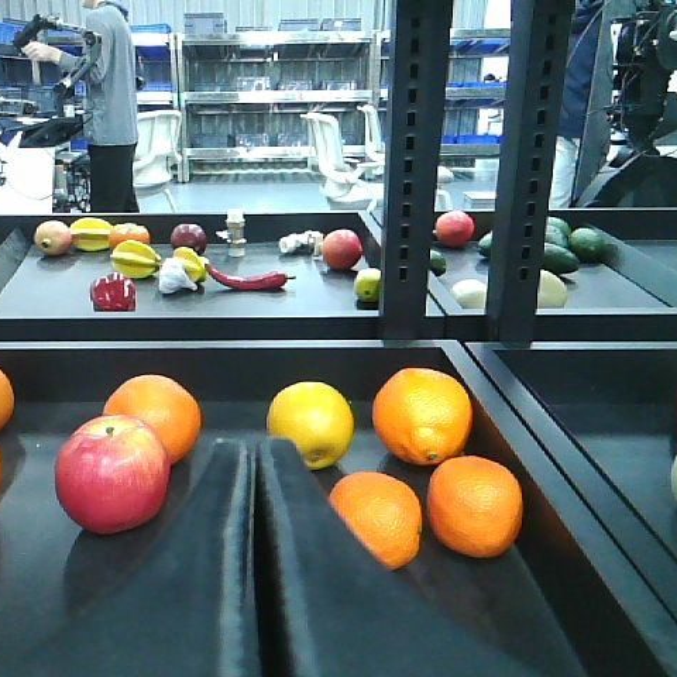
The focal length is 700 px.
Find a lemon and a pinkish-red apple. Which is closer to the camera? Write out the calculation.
Lemon: pixel (309, 412), depth ≈ 65.8 cm
Pinkish-red apple: pixel (112, 471), depth ≈ 55.9 cm
Comparison: 55.9 < 65.8
Closer: pinkish-red apple
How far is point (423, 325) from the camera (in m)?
0.908
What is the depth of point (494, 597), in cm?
51.5
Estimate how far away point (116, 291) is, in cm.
109.2
